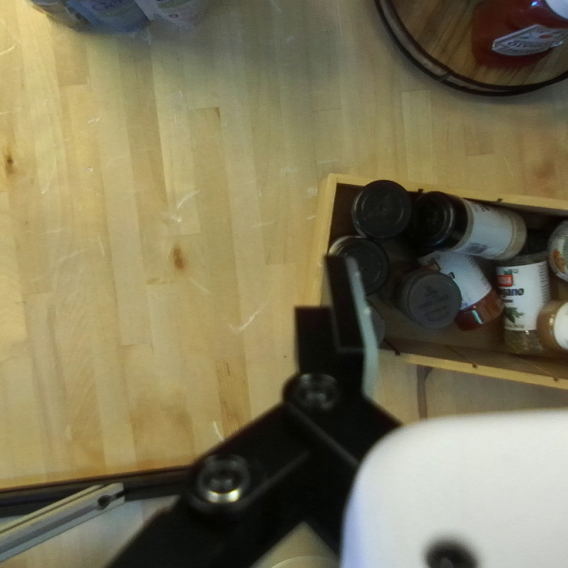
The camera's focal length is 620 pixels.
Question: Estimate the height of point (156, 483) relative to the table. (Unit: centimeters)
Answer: 1.5 cm

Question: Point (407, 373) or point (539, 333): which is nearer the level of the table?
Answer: point (407, 373)

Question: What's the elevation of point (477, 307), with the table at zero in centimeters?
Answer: 4.6 cm

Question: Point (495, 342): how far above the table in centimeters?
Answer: 1.9 cm

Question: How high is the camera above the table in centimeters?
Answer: 57.6 cm

